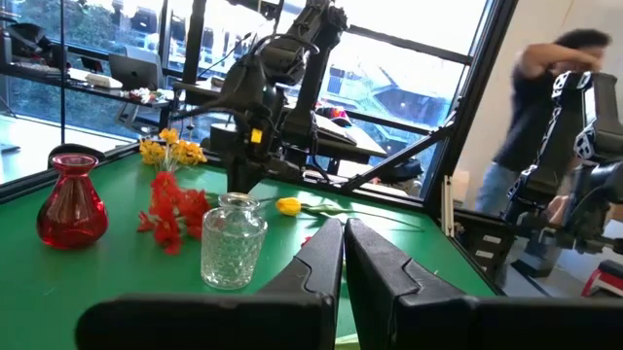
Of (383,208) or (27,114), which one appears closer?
(383,208)

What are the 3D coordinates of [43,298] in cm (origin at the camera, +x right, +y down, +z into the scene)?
(-25.6, 11.4, 29.5)

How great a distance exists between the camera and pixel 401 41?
3.148 metres

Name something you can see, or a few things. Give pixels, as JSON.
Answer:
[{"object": "glass vase", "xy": [234, 241]}]

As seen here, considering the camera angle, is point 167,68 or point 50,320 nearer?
point 50,320

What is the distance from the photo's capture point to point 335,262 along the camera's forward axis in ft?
0.235

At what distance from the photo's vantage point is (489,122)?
10.268ft

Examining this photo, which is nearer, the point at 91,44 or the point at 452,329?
the point at 452,329

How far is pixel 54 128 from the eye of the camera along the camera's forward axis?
3163 mm

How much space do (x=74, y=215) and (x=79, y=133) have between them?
3.482 meters

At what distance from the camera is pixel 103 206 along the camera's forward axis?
1.281 feet

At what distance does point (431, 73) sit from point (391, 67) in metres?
0.433

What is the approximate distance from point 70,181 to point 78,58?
8.764 ft

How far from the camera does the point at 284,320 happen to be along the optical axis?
0.034 metres

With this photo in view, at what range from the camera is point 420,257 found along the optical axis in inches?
22.35

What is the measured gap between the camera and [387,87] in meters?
3.300

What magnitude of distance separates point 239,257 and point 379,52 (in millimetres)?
3236

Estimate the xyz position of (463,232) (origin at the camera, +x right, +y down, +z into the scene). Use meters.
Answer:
(0.400, 0.146, 0.841)
